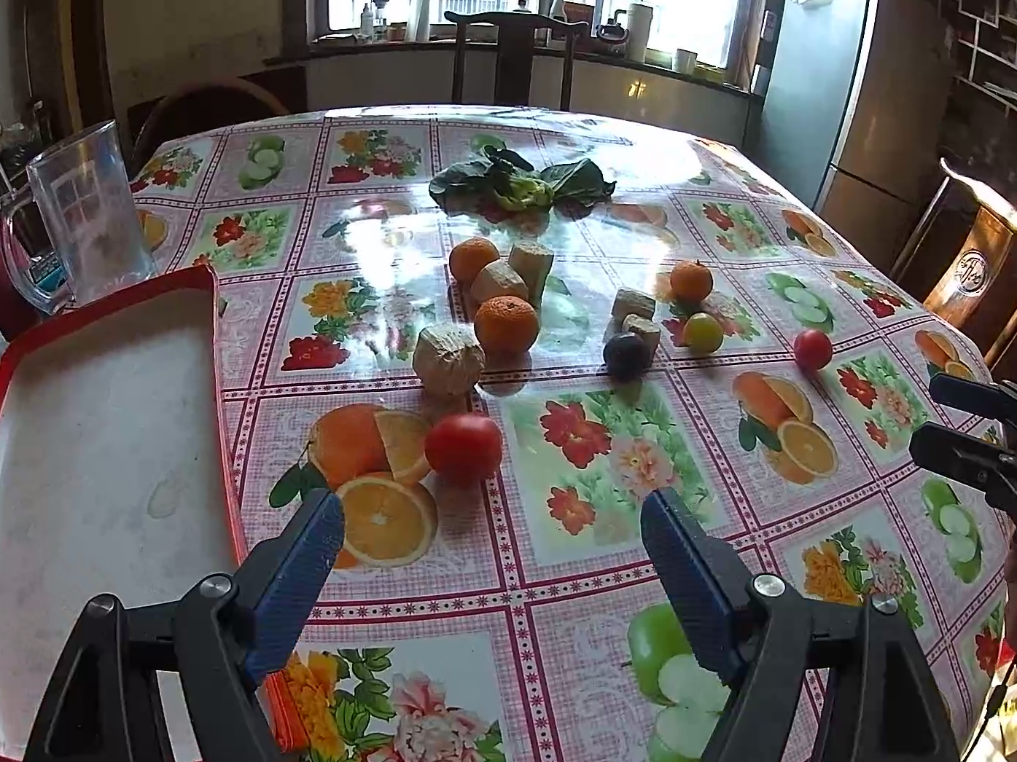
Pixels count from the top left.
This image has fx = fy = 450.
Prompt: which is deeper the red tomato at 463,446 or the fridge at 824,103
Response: the fridge

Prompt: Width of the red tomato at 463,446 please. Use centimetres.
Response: 3.4 centimetres

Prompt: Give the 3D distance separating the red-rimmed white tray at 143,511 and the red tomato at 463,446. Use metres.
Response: 0.168 metres

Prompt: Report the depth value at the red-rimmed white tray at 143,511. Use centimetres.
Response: 16.7 centimetres

